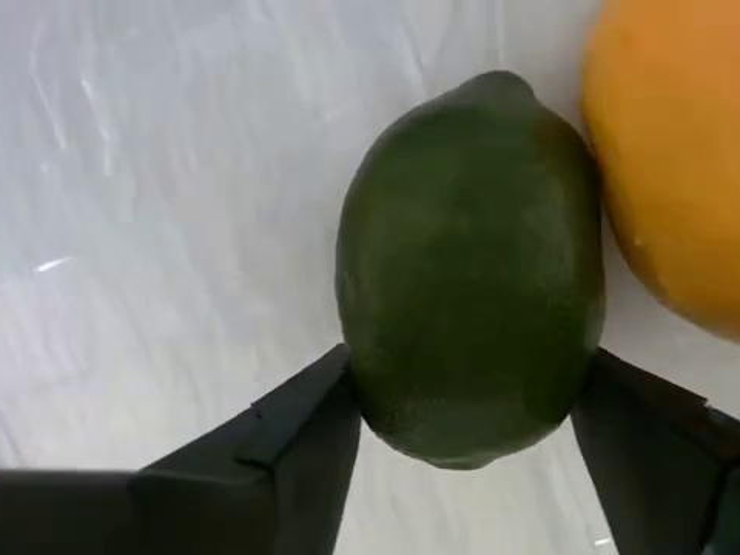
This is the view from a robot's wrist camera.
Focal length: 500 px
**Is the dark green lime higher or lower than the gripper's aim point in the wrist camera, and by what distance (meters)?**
0.030 m up.

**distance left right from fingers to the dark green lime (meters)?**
0.003 m to the left.

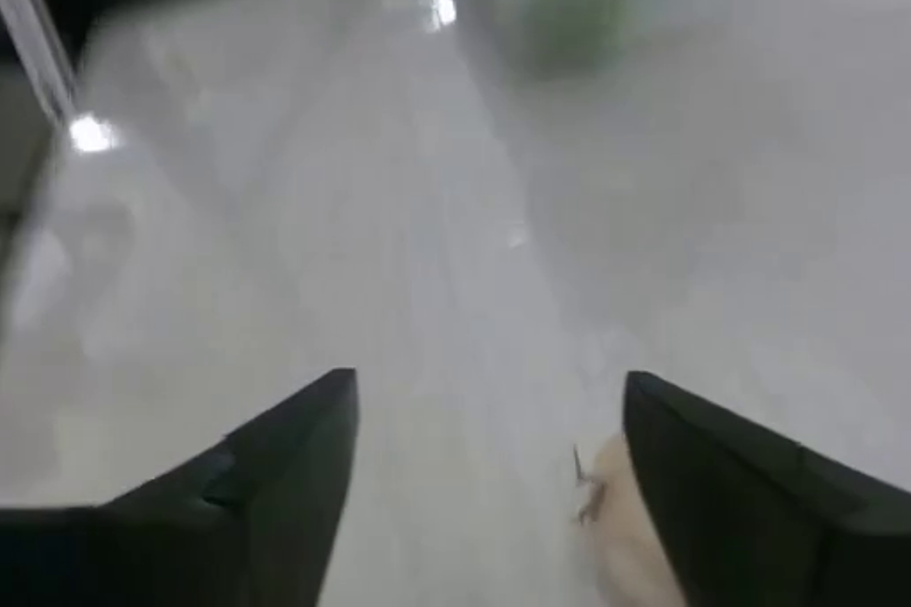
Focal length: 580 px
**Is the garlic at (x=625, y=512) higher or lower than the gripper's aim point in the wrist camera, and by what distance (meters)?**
0.038 m down.

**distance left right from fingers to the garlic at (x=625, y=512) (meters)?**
0.031 m to the right.

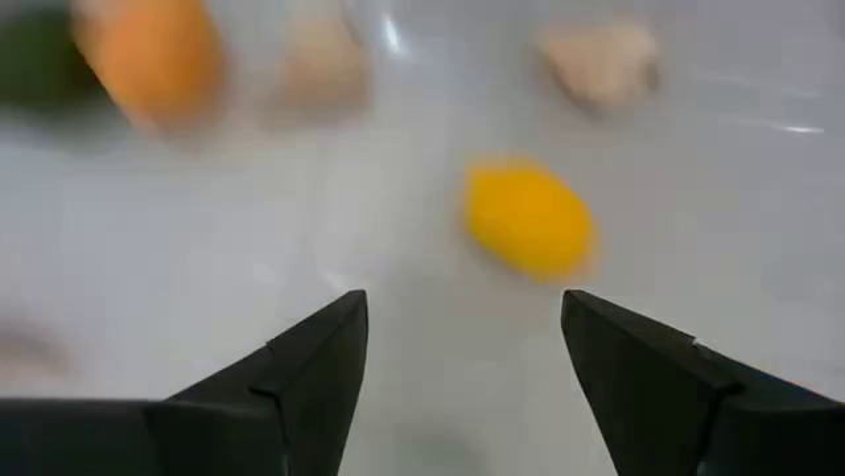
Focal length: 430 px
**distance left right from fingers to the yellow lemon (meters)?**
0.038 m to the right.

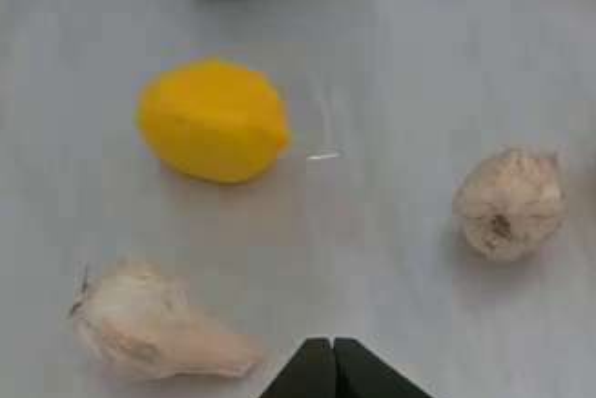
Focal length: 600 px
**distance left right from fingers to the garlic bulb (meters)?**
0.052 m to the left.

